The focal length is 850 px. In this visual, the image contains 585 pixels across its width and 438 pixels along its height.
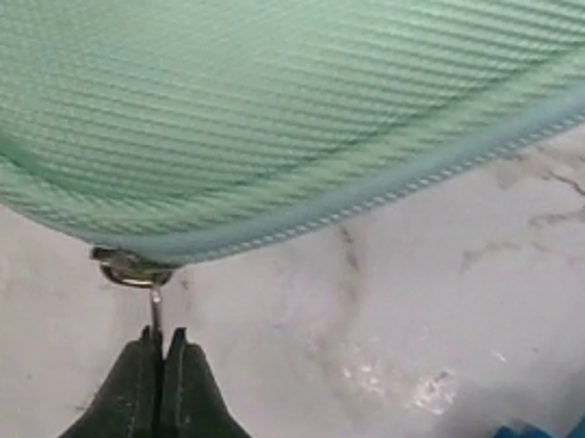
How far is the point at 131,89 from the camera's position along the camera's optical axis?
103mm

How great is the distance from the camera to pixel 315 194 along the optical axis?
4.23 inches

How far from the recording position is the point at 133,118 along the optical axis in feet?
0.339

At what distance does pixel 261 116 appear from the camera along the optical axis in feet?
0.343

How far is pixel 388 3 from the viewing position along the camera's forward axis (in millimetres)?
104

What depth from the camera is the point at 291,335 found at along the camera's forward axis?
21.3 cm

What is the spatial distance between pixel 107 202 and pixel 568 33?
6.2 cm

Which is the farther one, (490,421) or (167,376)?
(490,421)

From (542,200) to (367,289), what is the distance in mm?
48

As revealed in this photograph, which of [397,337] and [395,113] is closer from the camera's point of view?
[395,113]

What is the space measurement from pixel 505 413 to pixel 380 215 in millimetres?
62

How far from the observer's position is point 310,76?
0.104 m

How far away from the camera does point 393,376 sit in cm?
21.8

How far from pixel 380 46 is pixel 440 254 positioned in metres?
0.117

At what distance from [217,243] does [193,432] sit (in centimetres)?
2.4

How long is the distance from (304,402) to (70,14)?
0.457 feet

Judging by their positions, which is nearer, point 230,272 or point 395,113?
point 395,113

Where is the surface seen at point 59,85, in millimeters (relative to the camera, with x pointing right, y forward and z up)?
(-29, 102, 16)

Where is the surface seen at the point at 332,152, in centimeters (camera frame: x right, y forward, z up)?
(0.5, 10.7, 0.8)

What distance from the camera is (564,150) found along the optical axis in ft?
0.702

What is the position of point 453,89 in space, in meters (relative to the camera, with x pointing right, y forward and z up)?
(0.020, 0.108, 0.016)
